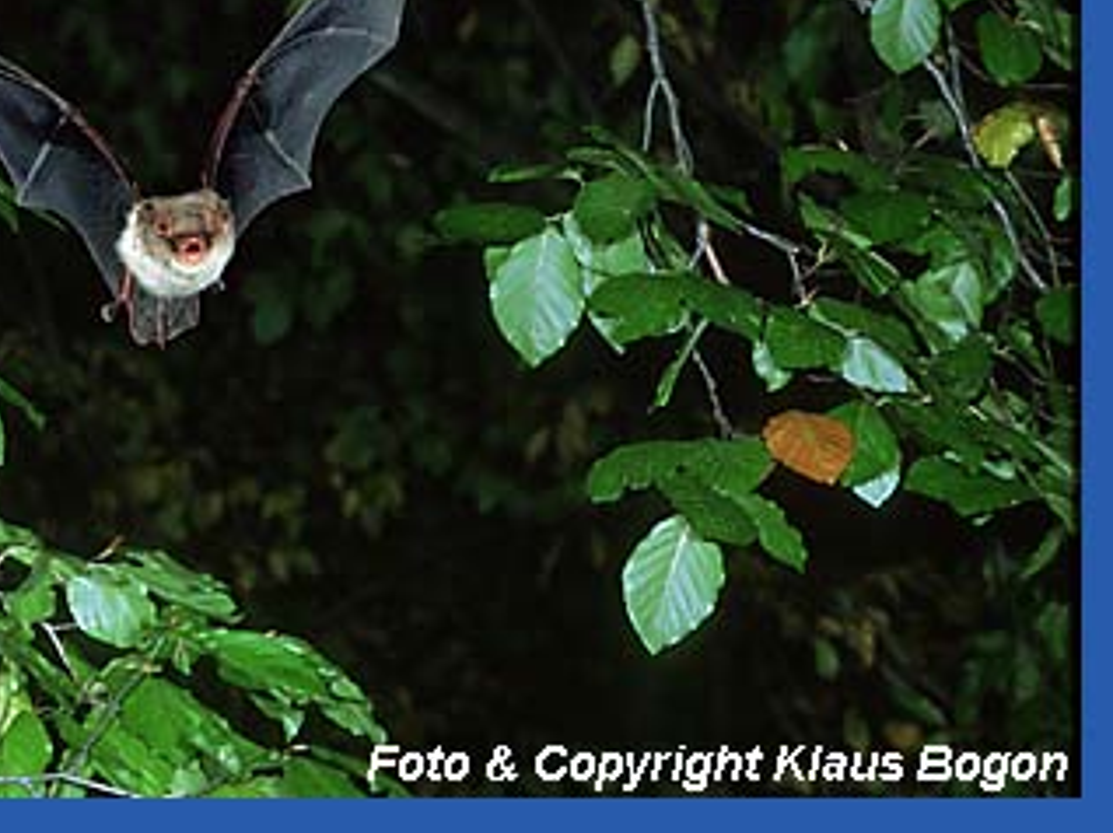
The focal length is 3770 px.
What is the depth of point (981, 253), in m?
1.588
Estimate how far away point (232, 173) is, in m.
1.543
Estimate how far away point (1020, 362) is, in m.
1.623
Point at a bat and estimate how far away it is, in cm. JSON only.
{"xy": [106, 194], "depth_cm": 153.2}
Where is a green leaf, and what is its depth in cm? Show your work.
Position in the image: (680, 463)
Edges: (589, 474), (768, 460)
Span in the image = sqrt((768 - 589)^2 + (474 - 460)^2) = 180 px
True span: about 6.7 cm
Depth = focal length * true span / span in the image = 3770 * 6.7 / 180 = 140.3 cm
